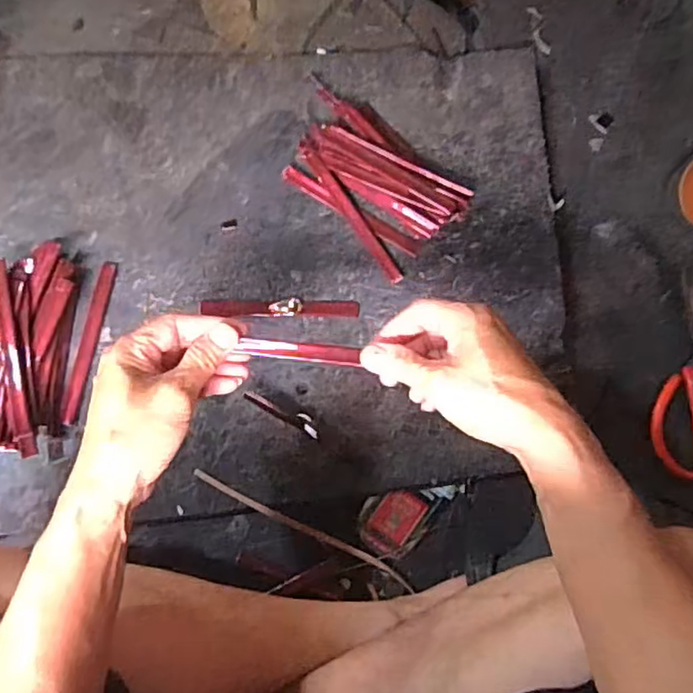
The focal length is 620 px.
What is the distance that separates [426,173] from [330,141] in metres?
0.093

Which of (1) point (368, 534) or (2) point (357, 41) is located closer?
(1) point (368, 534)

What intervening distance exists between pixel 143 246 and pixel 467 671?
440 millimetres

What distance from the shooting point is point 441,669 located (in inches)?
16.43

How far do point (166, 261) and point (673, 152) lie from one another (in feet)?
1.665

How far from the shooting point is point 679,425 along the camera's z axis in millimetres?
598

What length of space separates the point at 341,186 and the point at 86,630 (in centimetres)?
41.3

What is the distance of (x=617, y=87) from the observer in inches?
25.68

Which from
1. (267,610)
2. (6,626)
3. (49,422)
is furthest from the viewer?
(49,422)

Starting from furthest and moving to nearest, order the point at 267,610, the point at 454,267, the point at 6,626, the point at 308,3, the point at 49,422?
the point at 308,3, the point at 454,267, the point at 49,422, the point at 267,610, the point at 6,626

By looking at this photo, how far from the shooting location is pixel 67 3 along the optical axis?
0.625 meters

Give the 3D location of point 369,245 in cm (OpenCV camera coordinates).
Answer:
(2.2, -9.2, 58.1)

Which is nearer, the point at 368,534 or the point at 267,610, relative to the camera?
the point at 267,610

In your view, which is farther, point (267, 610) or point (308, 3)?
point (308, 3)

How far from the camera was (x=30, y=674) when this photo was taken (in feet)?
1.003

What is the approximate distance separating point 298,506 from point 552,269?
31.7 cm

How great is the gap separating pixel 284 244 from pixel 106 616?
353 millimetres

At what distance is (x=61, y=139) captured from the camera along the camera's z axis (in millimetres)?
572

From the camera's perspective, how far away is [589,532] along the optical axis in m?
0.338

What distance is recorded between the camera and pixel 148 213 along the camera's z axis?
0.578 m

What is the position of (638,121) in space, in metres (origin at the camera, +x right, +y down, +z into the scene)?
(0.297, -0.227, 0.643)

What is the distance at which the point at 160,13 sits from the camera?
62.7cm

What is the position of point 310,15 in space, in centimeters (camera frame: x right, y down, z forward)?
(-3.5, -32.6, 64.0)
